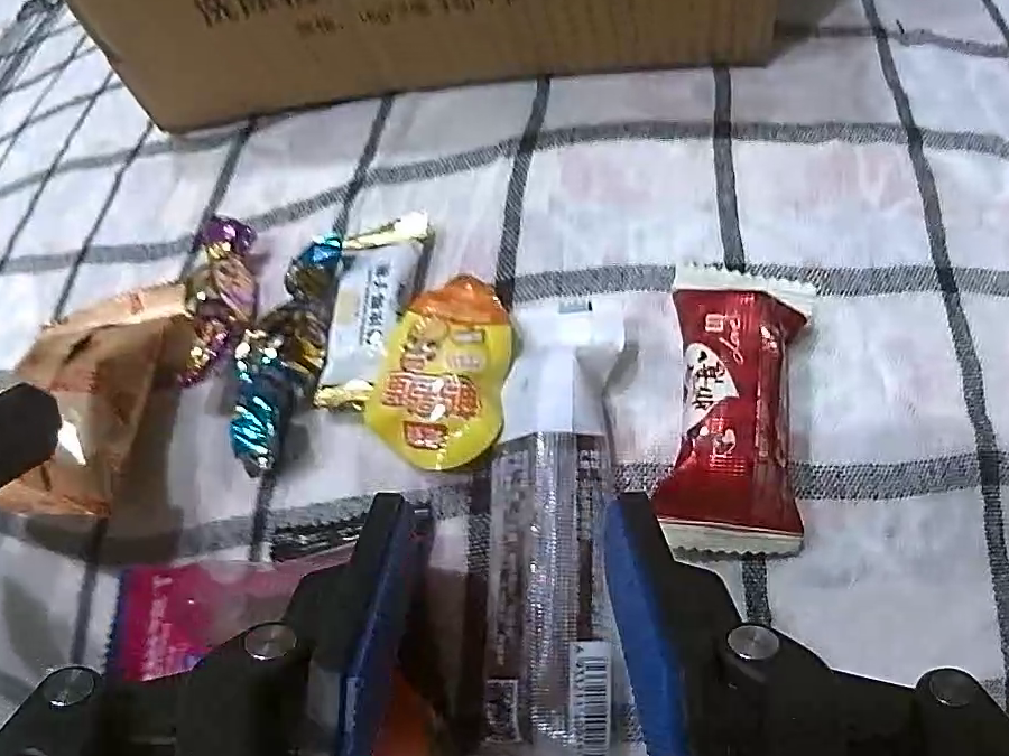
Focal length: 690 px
Could you tell me how long the yellow snack is in the real world? Give it in m. Leave out the unit.
0.05

Tell me the distance between the red packet at (725, 496) and the yellow snack at (433, 406). Give it in m. Leave out the unit.
0.07

